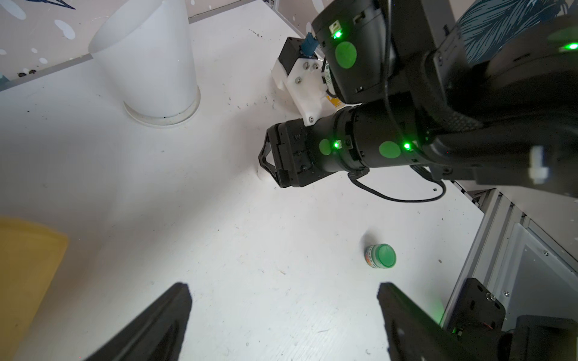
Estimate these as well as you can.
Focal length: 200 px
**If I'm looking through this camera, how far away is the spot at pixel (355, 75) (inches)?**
The spot at pixel (355, 75) sits about 5.4 inches away.

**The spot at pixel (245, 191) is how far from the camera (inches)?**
Depth: 13.0 inches.

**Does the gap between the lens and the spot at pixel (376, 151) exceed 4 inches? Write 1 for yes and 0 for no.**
1

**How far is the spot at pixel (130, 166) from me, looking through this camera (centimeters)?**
Around 30.7 centimeters.

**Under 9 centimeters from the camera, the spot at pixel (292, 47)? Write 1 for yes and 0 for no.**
0

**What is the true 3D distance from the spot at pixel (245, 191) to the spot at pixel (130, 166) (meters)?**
Best guess: 0.174 meters.

